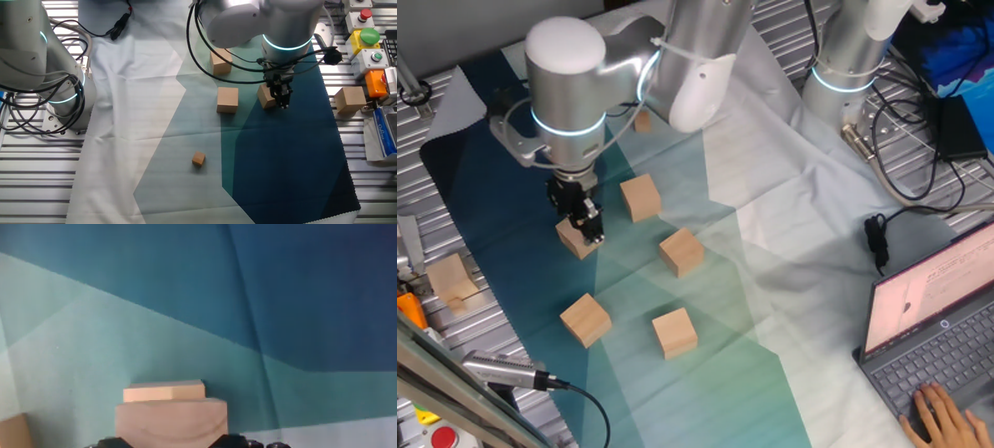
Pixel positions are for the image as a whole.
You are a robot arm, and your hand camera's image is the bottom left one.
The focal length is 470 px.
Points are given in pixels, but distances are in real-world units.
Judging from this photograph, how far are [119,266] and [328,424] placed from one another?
0.726 feet

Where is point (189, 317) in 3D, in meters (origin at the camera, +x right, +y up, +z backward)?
(-0.007, 0.016, -0.401)

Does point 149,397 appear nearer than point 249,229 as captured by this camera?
Yes

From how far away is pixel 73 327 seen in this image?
1.302 ft

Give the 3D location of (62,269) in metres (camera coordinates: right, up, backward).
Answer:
(-0.116, 0.057, -0.398)

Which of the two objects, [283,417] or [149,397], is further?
[283,417]

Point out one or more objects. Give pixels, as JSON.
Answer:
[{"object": "held block", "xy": [171, 430]}]

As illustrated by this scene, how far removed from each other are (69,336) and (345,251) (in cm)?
24.8

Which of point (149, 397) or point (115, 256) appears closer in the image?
point (149, 397)

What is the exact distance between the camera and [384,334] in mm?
407

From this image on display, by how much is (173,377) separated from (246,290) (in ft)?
0.32

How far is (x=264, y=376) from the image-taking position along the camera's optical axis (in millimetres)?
401

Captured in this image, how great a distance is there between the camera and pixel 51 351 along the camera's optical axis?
0.40 metres

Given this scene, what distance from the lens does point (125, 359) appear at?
1.304ft

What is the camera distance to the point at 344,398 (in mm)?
403

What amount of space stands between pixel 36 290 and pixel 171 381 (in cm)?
13.9

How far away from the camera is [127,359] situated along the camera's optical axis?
398 millimetres

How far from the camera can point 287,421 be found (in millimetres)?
401
